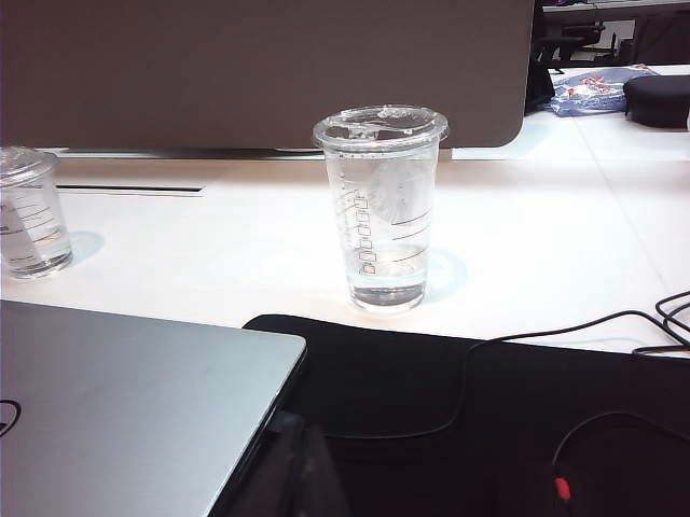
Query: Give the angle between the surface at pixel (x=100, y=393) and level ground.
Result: about 1 degree
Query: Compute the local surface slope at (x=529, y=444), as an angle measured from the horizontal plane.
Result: about 1 degree
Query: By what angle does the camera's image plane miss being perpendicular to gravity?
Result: about 61 degrees
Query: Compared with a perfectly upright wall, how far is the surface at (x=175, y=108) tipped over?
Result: about 7 degrees
